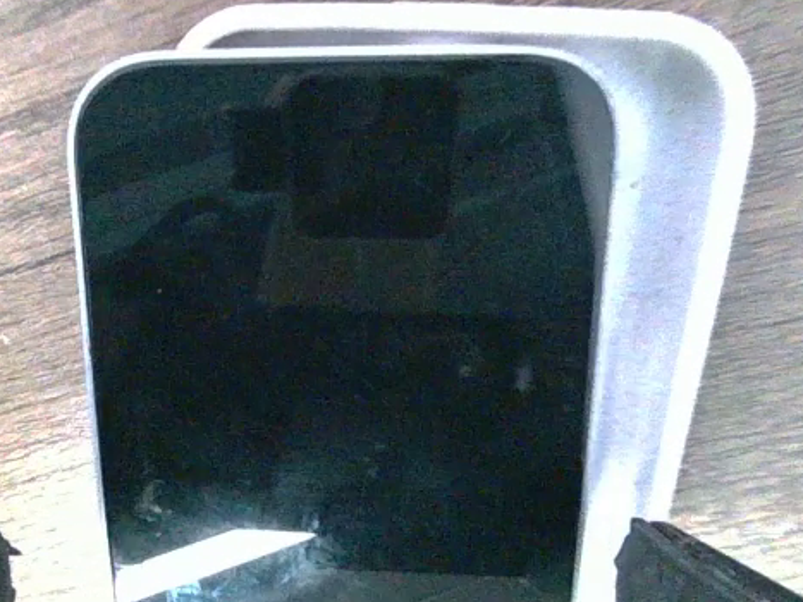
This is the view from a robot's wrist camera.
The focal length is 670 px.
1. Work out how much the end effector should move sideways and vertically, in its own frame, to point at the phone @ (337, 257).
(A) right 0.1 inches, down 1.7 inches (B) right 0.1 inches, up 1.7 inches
(B) right 0.1 inches, up 1.7 inches
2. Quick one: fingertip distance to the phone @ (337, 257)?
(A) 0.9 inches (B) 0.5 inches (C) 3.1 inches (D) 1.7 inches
(D) 1.7 inches
